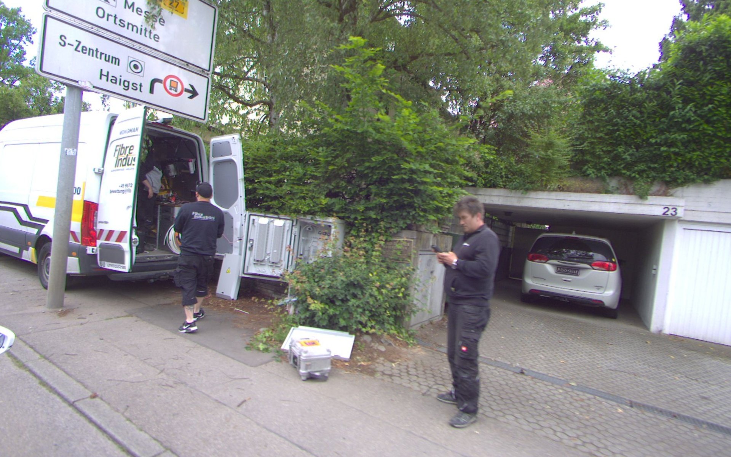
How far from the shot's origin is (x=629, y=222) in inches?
352

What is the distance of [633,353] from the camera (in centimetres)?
565

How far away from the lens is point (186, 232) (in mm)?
4267

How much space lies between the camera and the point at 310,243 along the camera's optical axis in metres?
5.83

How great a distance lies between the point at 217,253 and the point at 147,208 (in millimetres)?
2522

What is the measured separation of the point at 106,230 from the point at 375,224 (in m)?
3.45

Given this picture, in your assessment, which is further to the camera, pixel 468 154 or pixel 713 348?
pixel 713 348

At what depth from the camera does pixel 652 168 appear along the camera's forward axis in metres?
7.49

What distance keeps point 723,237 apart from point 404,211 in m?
6.33

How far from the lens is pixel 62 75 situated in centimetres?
444

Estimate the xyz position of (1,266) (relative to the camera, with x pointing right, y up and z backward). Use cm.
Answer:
(-666, -48, -683)

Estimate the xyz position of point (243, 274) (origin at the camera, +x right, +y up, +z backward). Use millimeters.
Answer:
(-1848, -521, -5629)

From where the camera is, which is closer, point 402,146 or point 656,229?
point 402,146

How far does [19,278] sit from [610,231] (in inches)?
591

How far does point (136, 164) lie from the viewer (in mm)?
4552

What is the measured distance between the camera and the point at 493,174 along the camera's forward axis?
8590mm

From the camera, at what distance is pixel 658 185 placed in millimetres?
7358

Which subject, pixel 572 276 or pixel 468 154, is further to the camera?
pixel 572 276

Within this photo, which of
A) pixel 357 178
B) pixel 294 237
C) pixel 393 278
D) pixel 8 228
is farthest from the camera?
pixel 8 228

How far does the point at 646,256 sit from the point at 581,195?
340 cm

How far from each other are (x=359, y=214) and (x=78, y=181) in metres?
3.84

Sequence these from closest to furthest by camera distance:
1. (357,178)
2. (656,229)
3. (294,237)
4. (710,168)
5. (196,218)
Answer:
(196,218)
(357,178)
(294,237)
(710,168)
(656,229)

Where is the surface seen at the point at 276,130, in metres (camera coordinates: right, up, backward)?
(-1.42, 1.64, -5.93)
